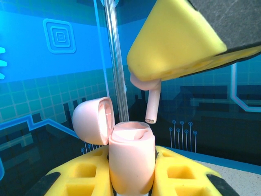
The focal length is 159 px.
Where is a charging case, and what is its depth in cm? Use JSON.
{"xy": [130, 164], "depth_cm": 6.5}
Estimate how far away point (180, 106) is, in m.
0.69
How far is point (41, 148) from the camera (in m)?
0.52
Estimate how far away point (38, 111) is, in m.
0.51
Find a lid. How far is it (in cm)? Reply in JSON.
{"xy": [91, 120], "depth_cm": 7.7}
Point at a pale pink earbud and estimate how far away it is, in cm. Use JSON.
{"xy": [151, 104], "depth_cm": 8.4}
